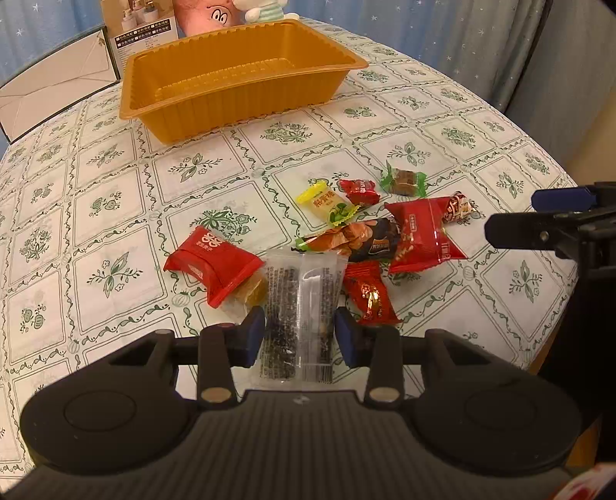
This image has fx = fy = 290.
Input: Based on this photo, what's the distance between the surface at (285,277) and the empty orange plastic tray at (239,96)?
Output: approx. 0.192 m
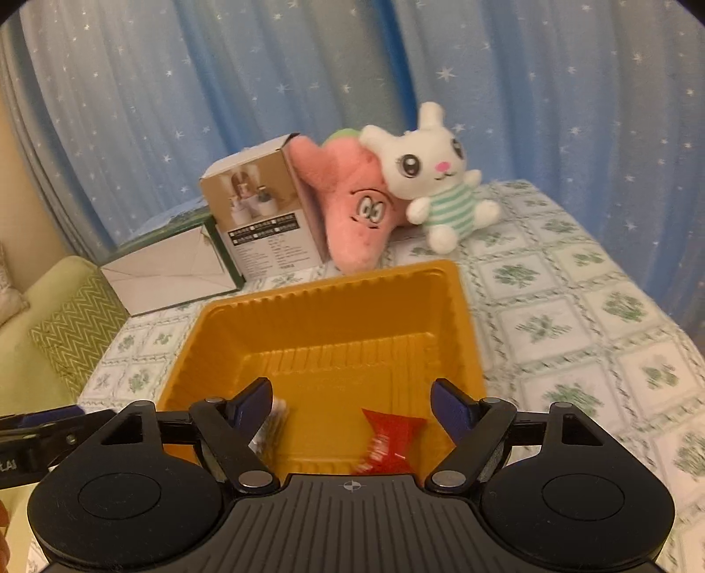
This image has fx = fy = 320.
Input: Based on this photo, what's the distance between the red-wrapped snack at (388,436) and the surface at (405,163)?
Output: approx. 0.296 m
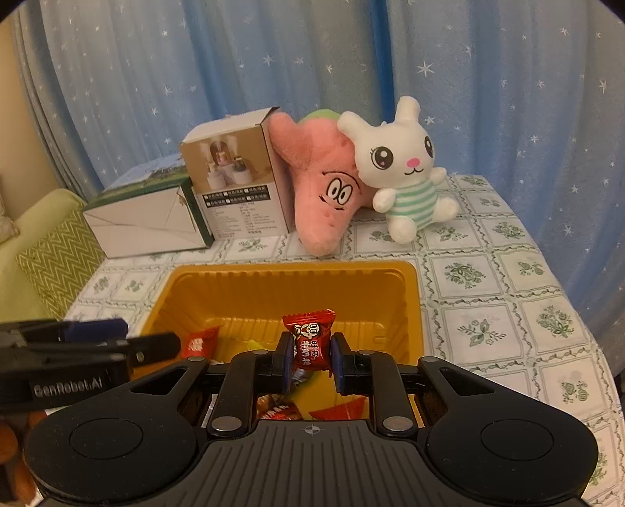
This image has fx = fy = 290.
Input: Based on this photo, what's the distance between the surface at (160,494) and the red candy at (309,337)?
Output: approx. 0.109 m
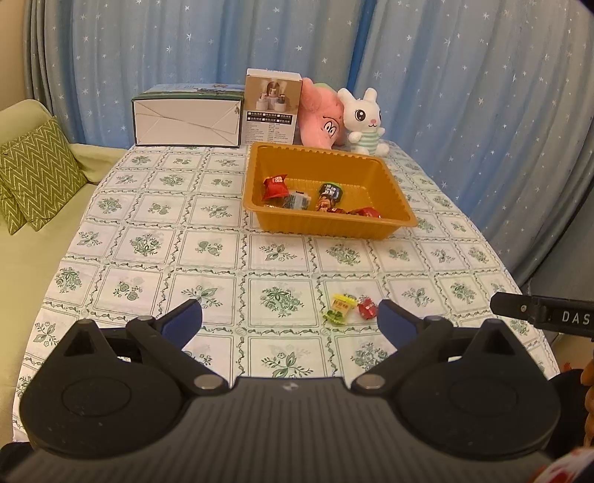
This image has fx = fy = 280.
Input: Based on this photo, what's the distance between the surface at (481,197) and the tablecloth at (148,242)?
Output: approx. 1.222 m
